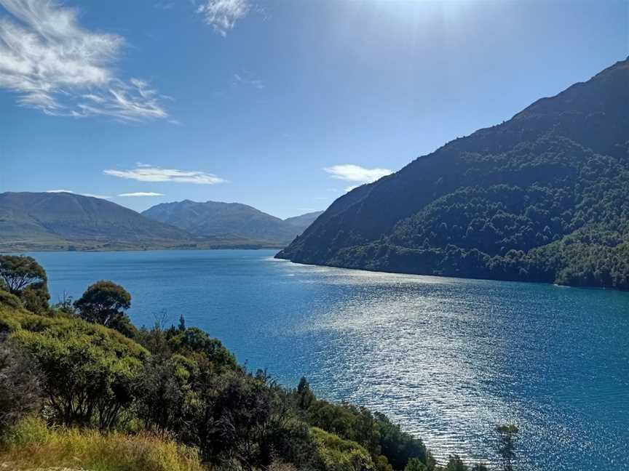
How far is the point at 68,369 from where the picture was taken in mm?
16578

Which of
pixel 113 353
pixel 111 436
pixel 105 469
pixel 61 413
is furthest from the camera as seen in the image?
pixel 113 353

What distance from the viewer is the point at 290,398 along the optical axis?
108 feet

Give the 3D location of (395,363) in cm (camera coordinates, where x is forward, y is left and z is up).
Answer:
(6400, -1256, -1988)

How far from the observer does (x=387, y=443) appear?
38562mm

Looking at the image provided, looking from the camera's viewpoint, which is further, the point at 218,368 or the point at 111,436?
the point at 218,368

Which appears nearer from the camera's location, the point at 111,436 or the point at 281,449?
the point at 111,436

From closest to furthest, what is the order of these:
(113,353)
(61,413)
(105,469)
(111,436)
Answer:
(105,469) < (111,436) < (61,413) < (113,353)

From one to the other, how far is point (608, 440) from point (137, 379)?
44.4m

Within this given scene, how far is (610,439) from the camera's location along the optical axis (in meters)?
40.3

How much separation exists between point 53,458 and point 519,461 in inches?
1562

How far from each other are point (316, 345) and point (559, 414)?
3975cm

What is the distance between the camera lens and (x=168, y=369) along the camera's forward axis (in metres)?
20.5

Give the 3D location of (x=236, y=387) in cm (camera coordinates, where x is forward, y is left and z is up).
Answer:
(2031, 381, -745)

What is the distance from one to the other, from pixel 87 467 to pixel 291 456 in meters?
11.7

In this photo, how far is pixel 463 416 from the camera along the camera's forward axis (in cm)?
4612

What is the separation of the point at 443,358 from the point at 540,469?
30214 mm

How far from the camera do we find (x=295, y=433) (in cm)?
2033

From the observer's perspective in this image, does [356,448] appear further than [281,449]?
Yes

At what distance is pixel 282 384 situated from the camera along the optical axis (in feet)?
187

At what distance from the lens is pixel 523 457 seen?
37531 mm

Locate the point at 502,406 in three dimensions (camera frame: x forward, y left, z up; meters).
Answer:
(48.06, -21.87, -19.92)

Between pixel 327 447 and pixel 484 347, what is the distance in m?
48.2
